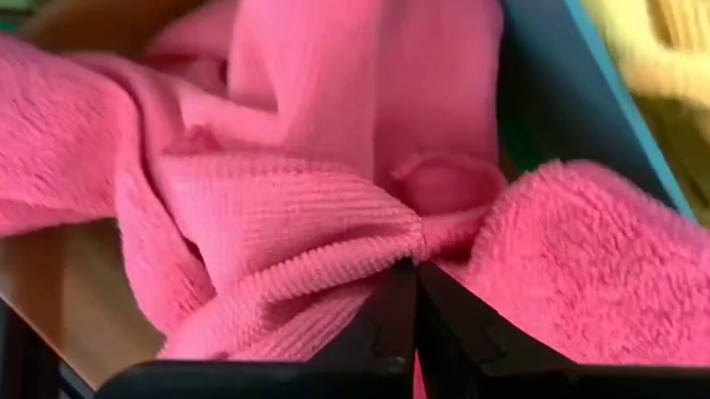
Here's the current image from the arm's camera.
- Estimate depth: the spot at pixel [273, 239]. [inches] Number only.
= 4.1
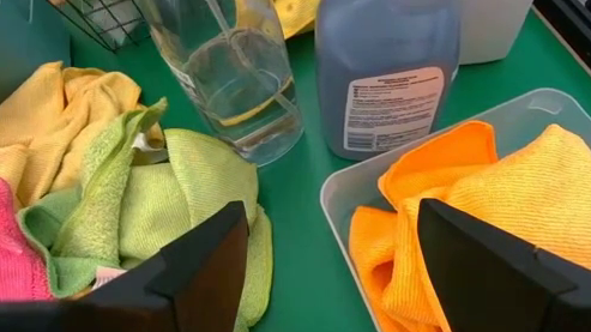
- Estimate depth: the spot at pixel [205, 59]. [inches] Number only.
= 9.0
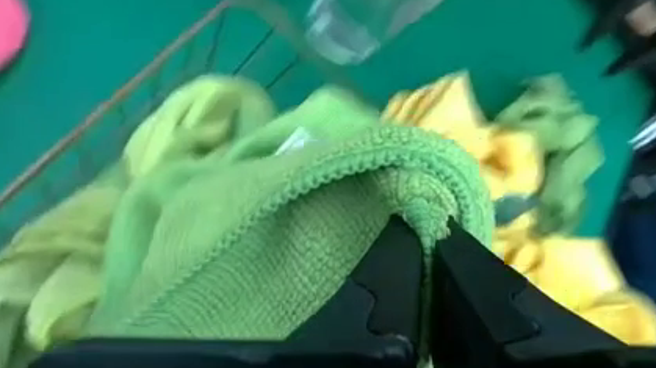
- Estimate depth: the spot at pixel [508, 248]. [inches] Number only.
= 17.1
